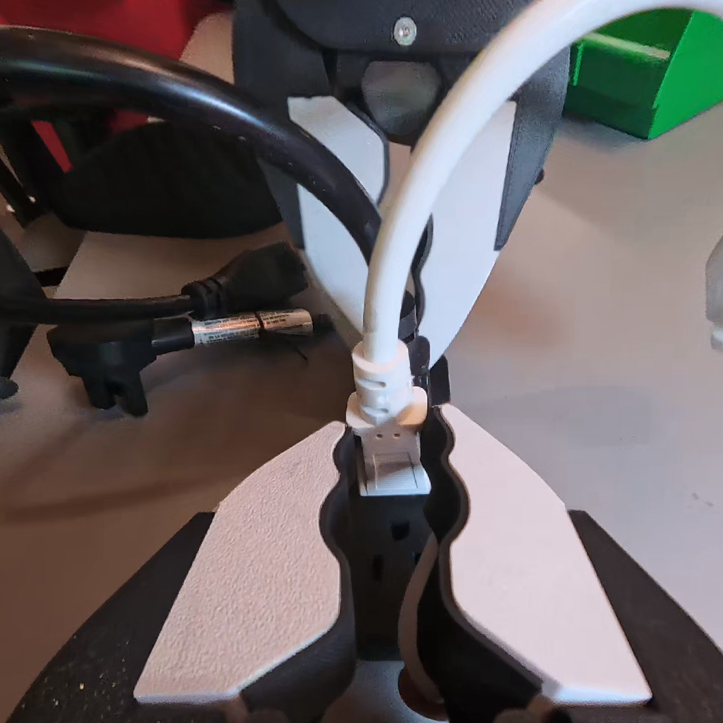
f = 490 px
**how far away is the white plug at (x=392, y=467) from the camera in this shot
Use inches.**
5.7 inches from the camera.

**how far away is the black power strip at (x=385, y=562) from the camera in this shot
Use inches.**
5.5 inches from the camera.

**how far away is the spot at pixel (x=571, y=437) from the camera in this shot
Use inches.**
7.6 inches from the camera.

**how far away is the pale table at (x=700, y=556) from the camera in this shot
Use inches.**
5.9 inches from the camera.

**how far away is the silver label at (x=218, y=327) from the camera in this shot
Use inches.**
9.4 inches from the camera.

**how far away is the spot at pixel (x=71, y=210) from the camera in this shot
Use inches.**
14.5 inches from the camera.

